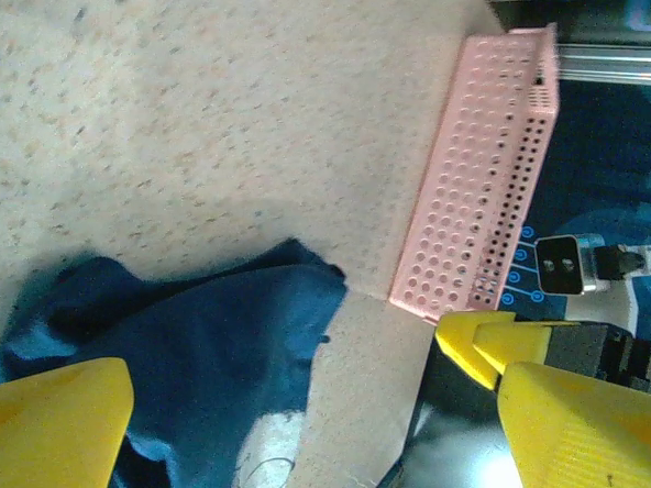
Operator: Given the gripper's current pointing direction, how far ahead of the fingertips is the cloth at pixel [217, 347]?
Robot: I'd say 7.0 centimeters.
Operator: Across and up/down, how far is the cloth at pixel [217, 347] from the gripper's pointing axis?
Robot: To line the gripper up with the cloth at pixel [217, 347] in its own frame, it should move 4.1 centimeters to the left and 5.7 centimeters down.
